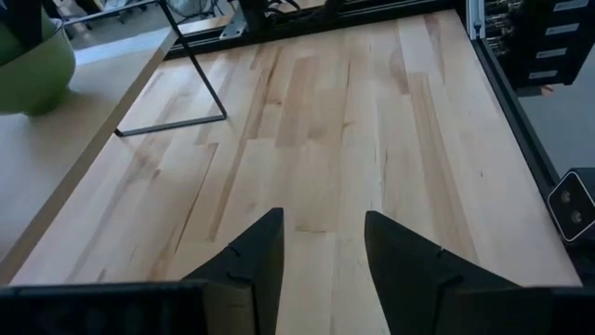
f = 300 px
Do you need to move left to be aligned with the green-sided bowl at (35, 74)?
Yes
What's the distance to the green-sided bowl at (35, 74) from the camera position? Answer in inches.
10.0 inches
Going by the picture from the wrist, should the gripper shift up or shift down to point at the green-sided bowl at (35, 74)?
Up
